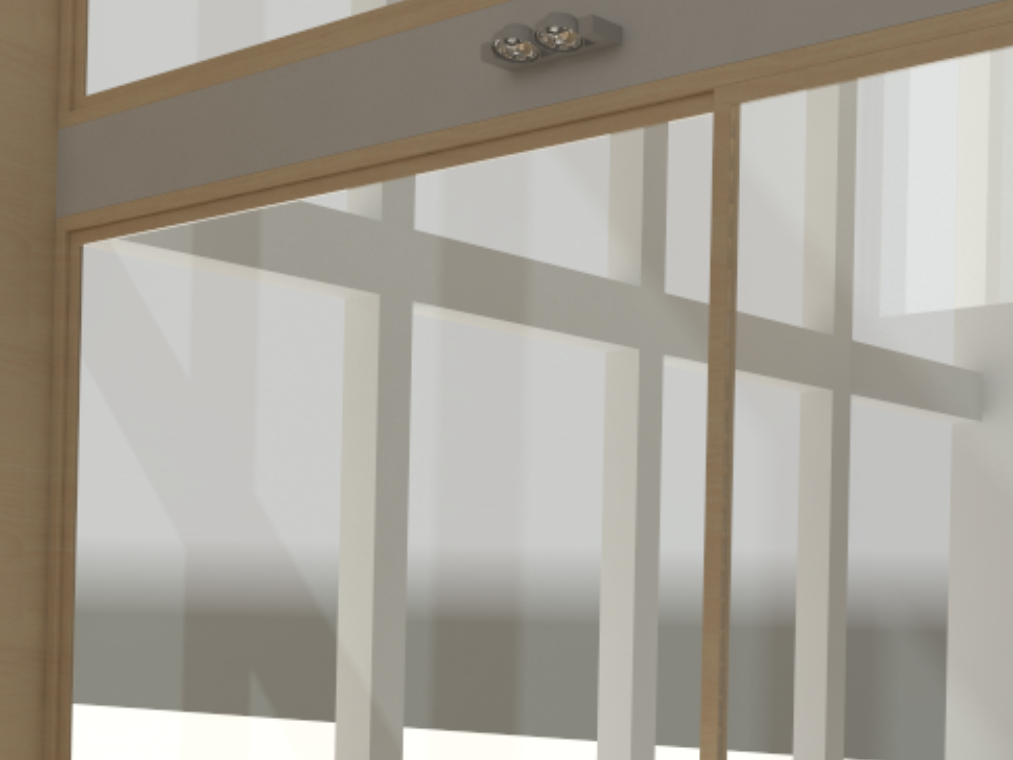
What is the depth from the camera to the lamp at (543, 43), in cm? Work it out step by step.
Opposite edges: (482, 55), (619, 26)
Physical size across the view ≈ 35.7 cm
Apparent size = √((619 − 482)² + (55 − 26)²) = 140 px
Focal length ≈ 1850 px
Depth = focal length × physical size / apparent size = 1850 × 35.7 / 140 = 471.8 cm
